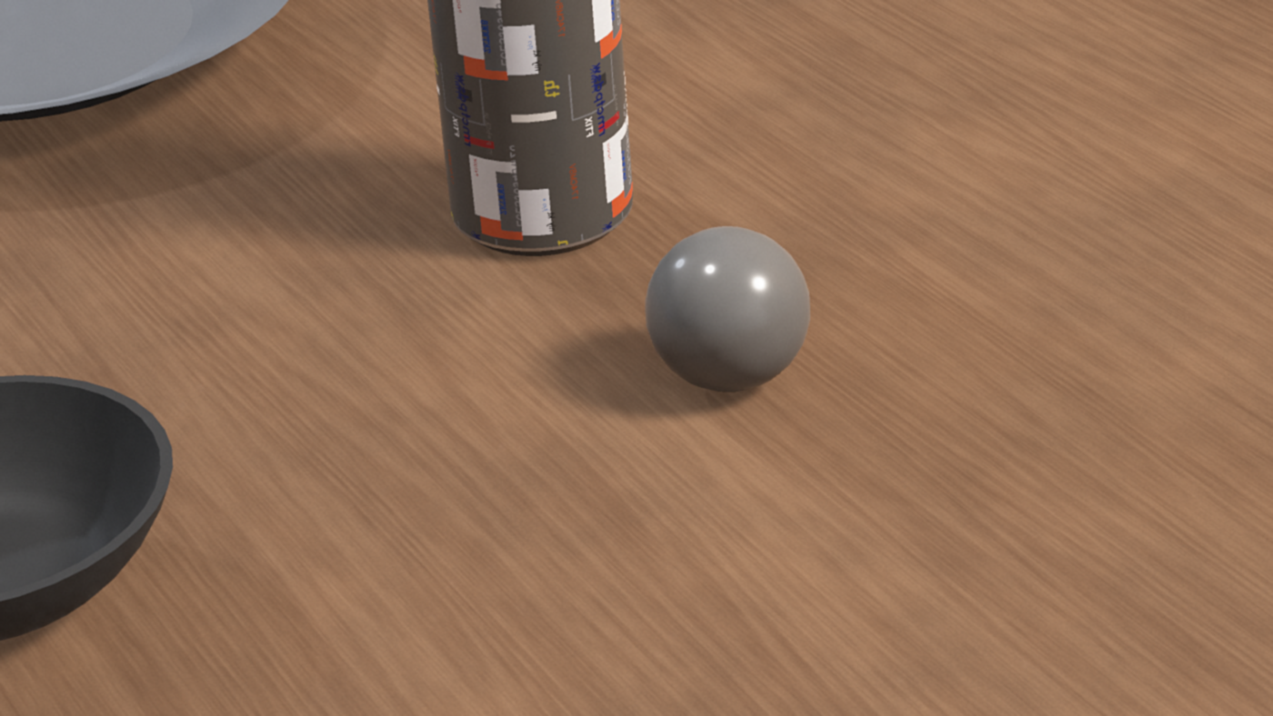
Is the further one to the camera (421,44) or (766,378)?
(421,44)

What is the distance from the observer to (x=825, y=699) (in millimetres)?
612

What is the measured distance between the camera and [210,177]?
834 mm

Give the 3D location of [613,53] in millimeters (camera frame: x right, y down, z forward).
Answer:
(-6, -84, 761)

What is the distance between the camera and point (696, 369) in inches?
27.54

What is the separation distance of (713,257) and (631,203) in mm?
103

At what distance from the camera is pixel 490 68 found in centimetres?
74.7

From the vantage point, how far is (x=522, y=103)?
752 mm

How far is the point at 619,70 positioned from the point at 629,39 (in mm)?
130

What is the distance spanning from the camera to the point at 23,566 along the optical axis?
66.5 centimetres

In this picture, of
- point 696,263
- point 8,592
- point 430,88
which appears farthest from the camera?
point 430,88

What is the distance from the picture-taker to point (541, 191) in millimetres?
767

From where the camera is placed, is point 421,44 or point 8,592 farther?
point 421,44

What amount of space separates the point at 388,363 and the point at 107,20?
243 millimetres

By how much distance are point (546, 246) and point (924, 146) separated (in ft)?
0.41

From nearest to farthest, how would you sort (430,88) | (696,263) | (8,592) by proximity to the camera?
1. (8,592)
2. (696,263)
3. (430,88)

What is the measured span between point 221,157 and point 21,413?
17.4cm

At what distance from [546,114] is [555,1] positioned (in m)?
0.03

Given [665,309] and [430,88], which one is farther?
[430,88]

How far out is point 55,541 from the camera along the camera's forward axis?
0.67m

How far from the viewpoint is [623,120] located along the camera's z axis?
77.6 centimetres

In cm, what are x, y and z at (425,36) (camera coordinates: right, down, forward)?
(-7.0, -10.6, 90.7)

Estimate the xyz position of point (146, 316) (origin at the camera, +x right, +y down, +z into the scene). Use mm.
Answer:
(-137, -12, 768)
